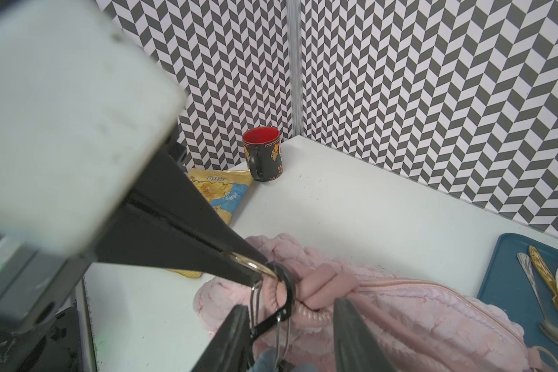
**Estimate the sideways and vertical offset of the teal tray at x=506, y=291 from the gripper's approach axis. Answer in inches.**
14.1 to the right; 8.2 down

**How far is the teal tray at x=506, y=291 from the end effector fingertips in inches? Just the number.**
17.6

